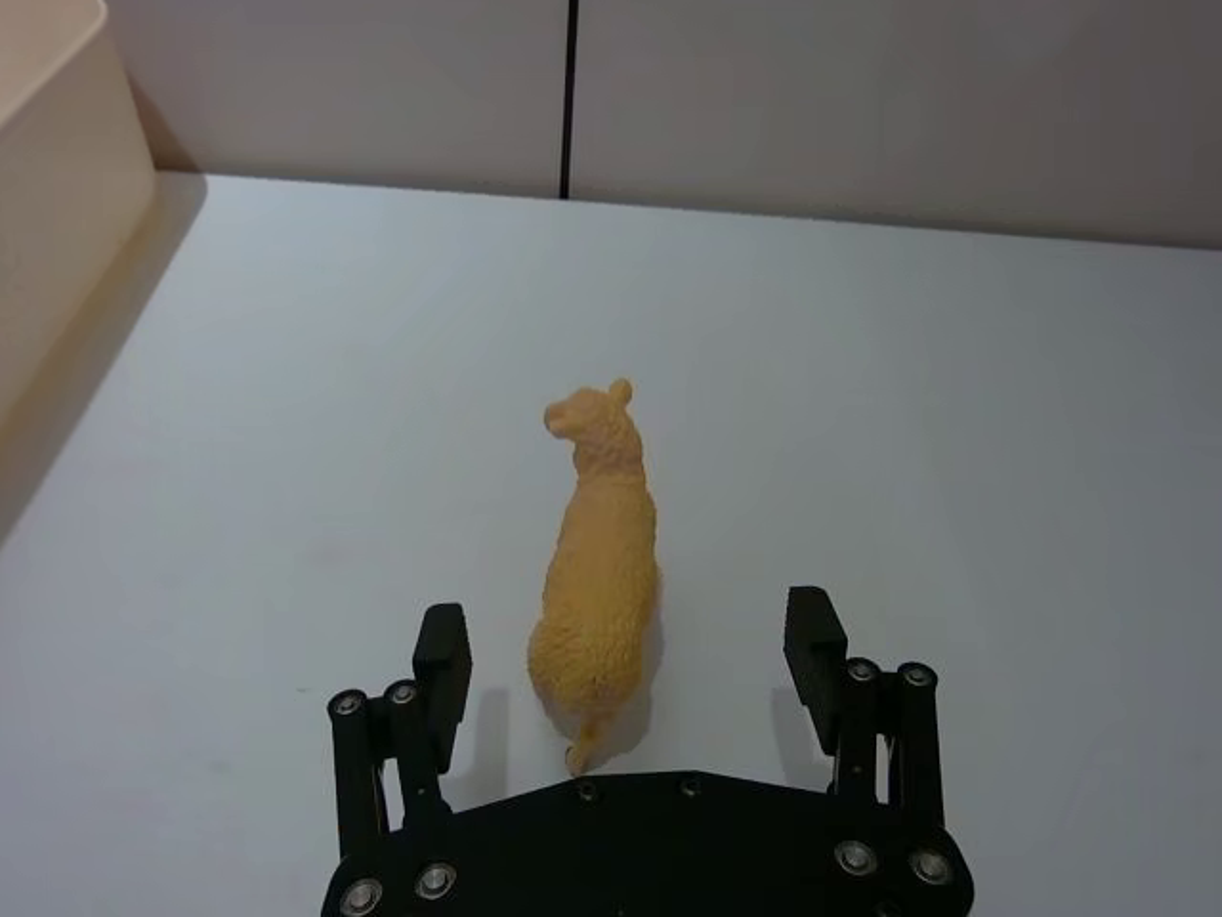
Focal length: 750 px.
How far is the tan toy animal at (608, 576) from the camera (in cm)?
18.1
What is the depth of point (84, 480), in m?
0.243
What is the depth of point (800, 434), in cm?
28.7
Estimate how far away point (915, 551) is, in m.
0.253
